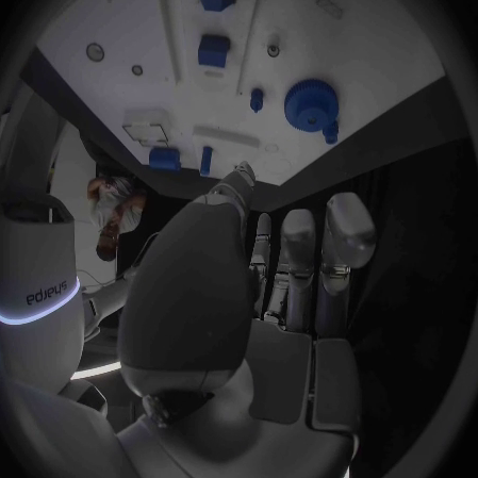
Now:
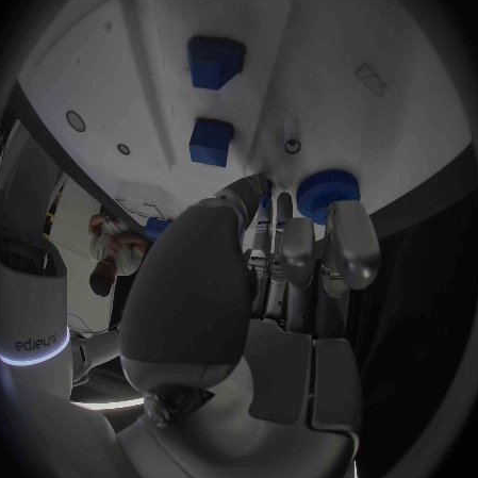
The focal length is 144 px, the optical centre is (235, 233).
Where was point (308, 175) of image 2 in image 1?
[291, 82]
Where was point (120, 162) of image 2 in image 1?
[132, 85]
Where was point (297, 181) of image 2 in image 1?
[283, 88]
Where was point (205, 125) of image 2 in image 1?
[209, 40]
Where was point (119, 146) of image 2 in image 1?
[134, 67]
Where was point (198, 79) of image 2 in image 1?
[206, 5]
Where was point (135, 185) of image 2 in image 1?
[141, 111]
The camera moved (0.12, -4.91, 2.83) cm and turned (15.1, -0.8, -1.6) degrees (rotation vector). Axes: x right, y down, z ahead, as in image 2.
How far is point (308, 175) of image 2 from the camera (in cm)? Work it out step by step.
Match in image 1: (291, 82)
Lens distortion: too large to triangulate
Estimated depth ≈ 10.6 cm
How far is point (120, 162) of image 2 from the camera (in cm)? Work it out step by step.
Match in image 1: (132, 85)
Lens distortion: too large to triangulate
Estimated depth ≈ 11.1 cm
